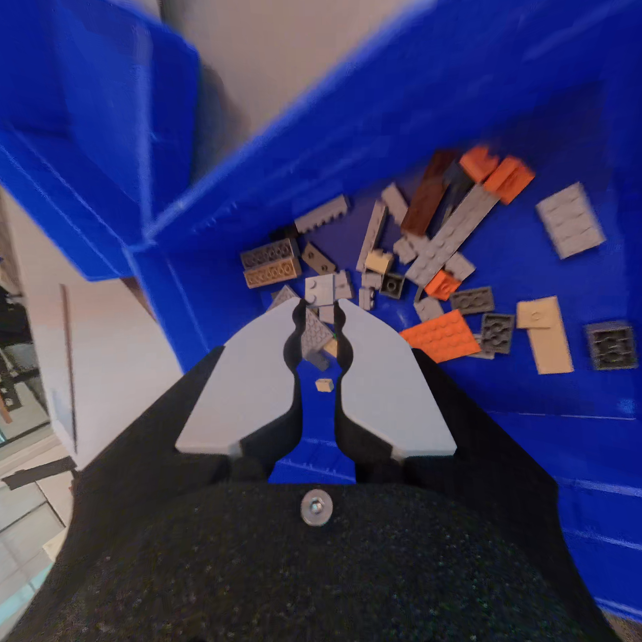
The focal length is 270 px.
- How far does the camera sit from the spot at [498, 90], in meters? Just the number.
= 0.117
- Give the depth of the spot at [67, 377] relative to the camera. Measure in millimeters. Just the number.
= 633
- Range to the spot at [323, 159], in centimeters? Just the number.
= 13.8
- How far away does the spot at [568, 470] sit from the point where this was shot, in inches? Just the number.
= 5.9
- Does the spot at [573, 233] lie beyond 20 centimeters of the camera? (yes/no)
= No
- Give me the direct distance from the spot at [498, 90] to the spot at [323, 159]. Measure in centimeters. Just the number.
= 8.0
